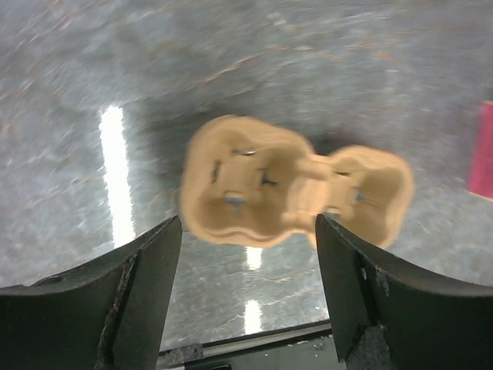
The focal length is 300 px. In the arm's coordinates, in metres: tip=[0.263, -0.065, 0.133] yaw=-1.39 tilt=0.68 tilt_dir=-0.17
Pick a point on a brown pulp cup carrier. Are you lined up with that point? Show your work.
Brown pulp cup carrier: pixel (257, 185)
Spot straight below the gripper: (210, 172)
Error right in the image: about 0.044 m
Error up in the image: about -0.015 m
Image right, in the arm's axes = (cos(yaw), sin(yaw)) = (cos(-1.39), sin(-1.39)) = (0.180, -0.984)
Image up, in the arm's axes = (-sin(yaw), cos(yaw)) = (0.984, 0.180)
Move = error right * image right + error up * image up = 0.044 * (0.180, -0.984) + (-0.015) * (0.984, 0.180) = (-0.007, -0.046) m
Goal = tip + move = (0.263, -0.065) + (-0.007, -0.046) = (0.256, -0.111) m
Distance to move = sqrt((-0.007)^2 + (-0.046)^2) = 0.047 m
Lined up (within 0.02 m)? 0.047 >= 0.02, so no
